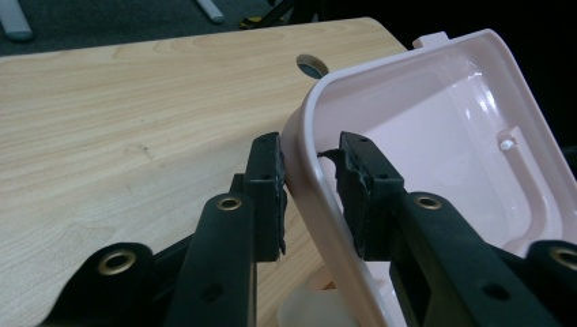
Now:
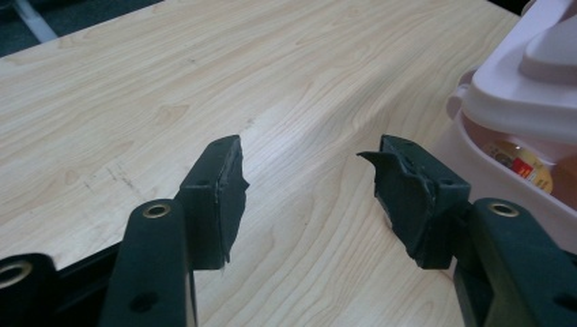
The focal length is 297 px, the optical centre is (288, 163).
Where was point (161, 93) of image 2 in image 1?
[78, 198]
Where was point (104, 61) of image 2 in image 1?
[4, 122]
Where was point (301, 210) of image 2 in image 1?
out of view
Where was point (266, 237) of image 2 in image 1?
out of view
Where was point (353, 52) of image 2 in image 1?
hidden
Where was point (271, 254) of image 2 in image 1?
out of view
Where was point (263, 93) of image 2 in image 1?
hidden
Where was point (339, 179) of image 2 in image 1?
out of view
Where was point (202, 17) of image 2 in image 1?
[178, 80]
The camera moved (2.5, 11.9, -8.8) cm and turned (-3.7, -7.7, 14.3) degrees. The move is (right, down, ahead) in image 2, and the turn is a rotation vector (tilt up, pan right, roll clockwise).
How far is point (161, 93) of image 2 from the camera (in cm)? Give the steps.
Same point in image 1: (78, 198)
Lens distortion: small
With the camera's turn undone = (78, 198) rotated by (3.7, 7.7, -14.3) degrees = (145, 219)
Disparity in y = 219 - 93 = 126 px
Pixels from centre = 219 - 163 = 56 px
Depth = (focal length * move down - pixels from centre * move ahead) / disparity = (297 * 11.9 - 56 * (-8.8)) / 126 = (3534.3 - (-492.8)) / 126 = 4027.1 / 126 = 32.0 cm
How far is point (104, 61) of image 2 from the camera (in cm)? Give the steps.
Same point in image 1: (4, 122)
Lens distortion: small
With the camera's turn undone = (4, 122) rotated by (3.7, 7.7, -14.3) degrees = (68, 168)
Disparity in y = 168 - 61 = 107 px
Pixels from centre = 168 - 163 = 5 px
Depth = (focal length * move down - pixels from centre * move ahead) / disparity = (297 * 11.9 - 5 * (-8.8)) / 107 = (3534.3 - (-44)) / 107 = 3578.3 / 107 = 33.4 cm
